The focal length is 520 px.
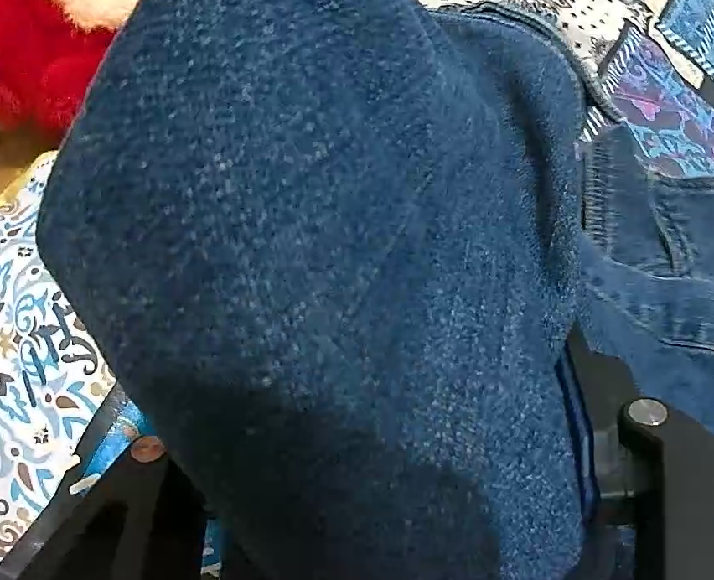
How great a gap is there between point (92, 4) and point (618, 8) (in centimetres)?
49.6

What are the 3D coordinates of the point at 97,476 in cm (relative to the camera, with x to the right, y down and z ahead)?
(-9.3, 6.8, 15.6)

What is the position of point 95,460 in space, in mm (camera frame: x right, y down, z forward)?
(-94, 63, 158)

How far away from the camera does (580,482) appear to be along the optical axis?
73mm

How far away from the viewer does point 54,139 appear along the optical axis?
0.30 meters

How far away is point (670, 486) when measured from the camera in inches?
2.35

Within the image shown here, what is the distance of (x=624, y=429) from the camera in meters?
0.07

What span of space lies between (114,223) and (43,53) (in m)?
0.32

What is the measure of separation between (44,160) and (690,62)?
60.1cm

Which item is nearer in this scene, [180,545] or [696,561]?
[696,561]

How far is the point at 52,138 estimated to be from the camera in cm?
29.6

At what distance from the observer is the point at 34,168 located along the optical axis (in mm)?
223

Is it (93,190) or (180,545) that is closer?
(93,190)

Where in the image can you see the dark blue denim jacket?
(323,231)

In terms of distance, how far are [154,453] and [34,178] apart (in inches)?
8.00

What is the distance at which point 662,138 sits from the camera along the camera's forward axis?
387mm

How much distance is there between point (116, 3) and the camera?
28.8 cm
